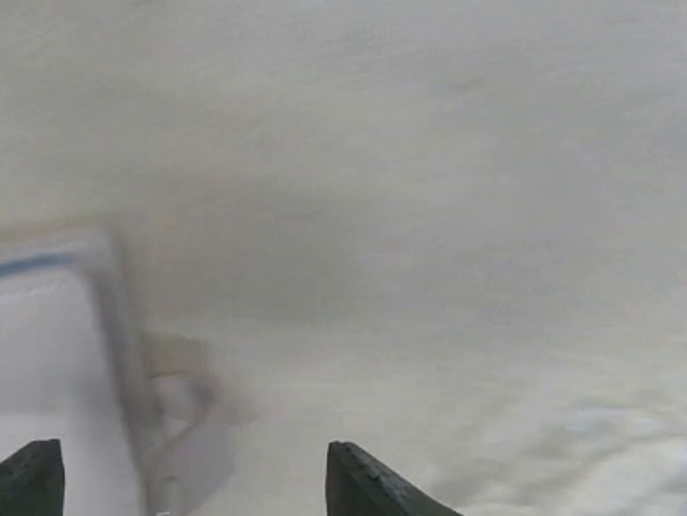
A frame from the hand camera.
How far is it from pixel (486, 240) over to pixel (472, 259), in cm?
~0.5 cm
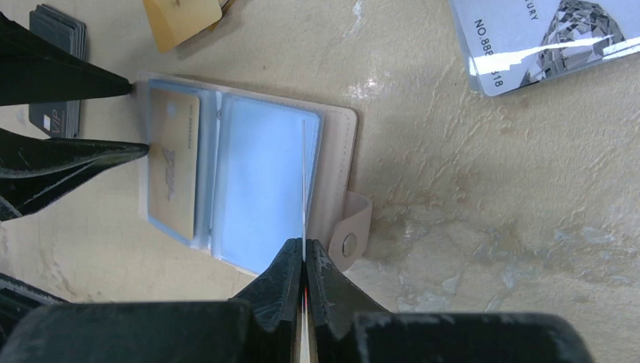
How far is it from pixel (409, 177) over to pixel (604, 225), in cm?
~7.6 cm
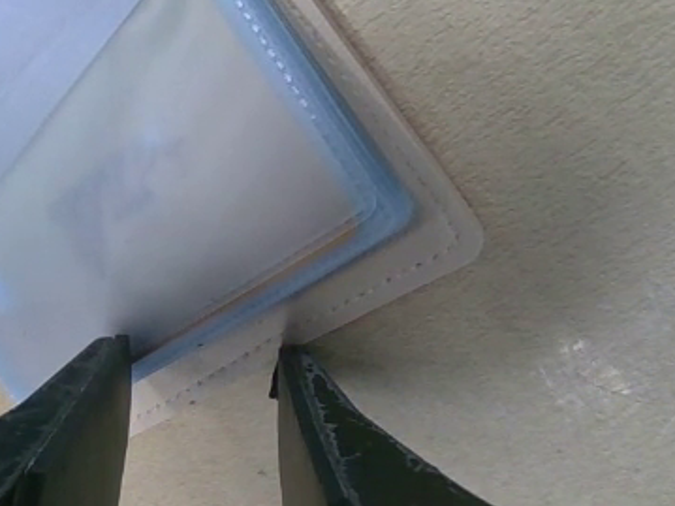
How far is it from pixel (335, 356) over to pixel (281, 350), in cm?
~1.1 cm
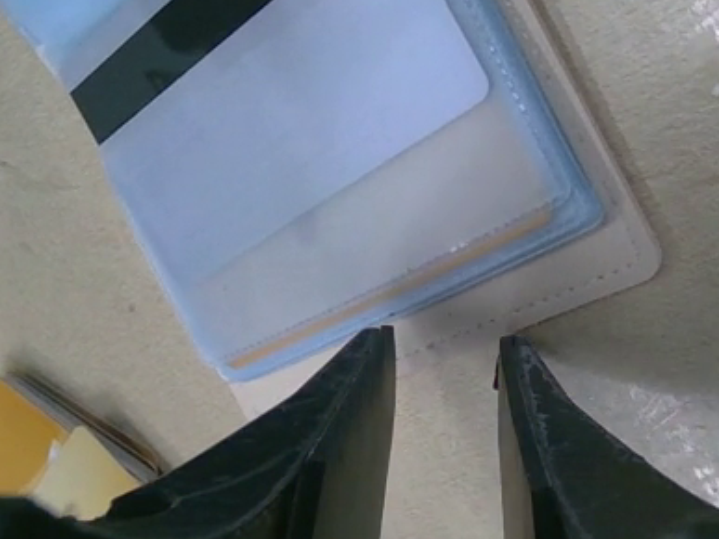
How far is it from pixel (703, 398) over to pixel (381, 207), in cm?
~7.0 cm
